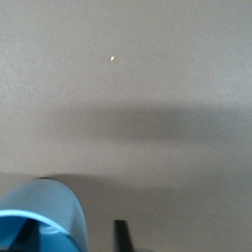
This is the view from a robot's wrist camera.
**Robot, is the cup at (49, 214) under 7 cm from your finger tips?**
yes

